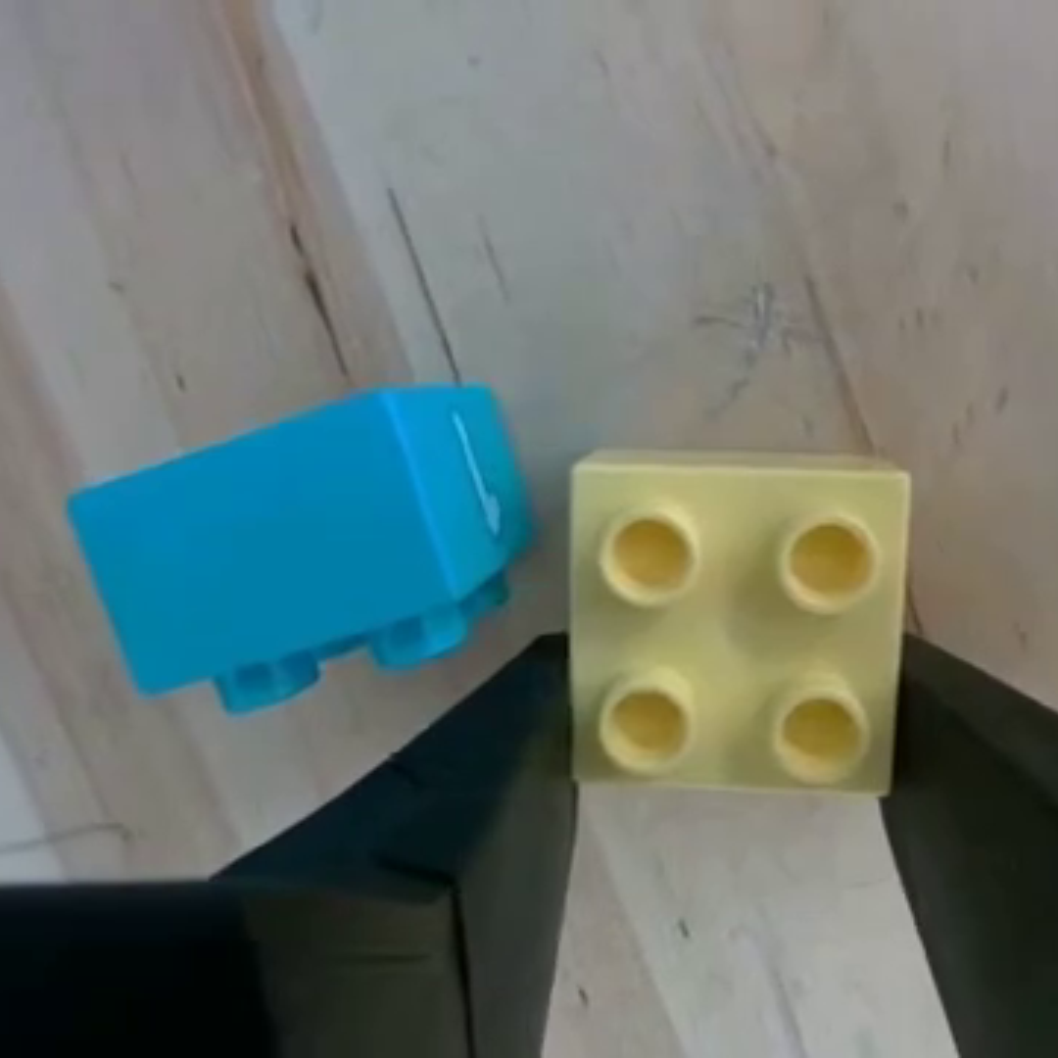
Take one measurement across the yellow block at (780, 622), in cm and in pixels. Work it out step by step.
Actual span ≈ 3.0 cm
Edge pixels: (572, 615), (904, 627)
Span in the image = √((904 − 572)² + (627 − 615)²) = 332 px
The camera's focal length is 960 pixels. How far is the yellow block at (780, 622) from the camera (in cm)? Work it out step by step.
Distance from the camera = focal length × actual span ÷ span in the image = 960 × 3.0 ÷ 332 = 8.7 cm
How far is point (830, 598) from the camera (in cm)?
8.5
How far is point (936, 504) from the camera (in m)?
0.102
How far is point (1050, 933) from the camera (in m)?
0.067
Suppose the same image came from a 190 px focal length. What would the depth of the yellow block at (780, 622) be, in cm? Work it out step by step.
Distance from the camera = focal length × actual span ÷ span in the image = 190 × 3.0 ÷ 332 = 1.7 cm
